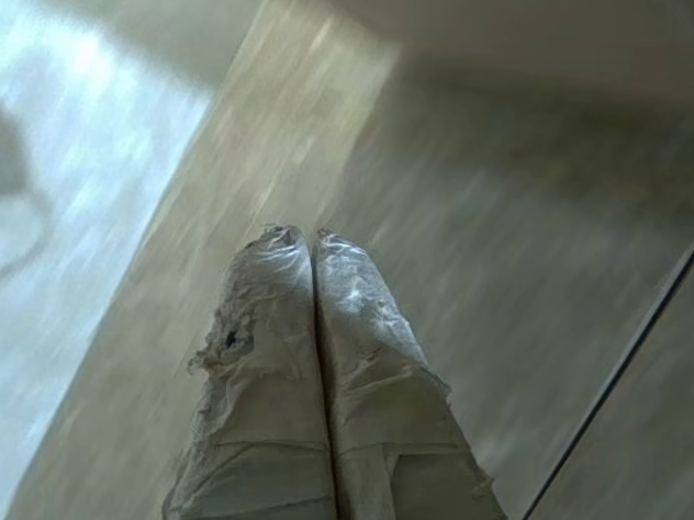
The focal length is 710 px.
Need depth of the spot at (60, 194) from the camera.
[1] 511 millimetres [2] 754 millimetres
[1]
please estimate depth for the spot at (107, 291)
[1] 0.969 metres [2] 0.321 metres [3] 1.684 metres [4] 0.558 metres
[4]
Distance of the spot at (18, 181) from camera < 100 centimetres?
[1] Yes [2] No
[1]
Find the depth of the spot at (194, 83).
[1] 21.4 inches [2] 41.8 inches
[1]
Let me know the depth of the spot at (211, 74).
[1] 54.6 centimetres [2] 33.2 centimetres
[1]
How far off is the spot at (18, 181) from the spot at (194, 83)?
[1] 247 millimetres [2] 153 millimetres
[2]
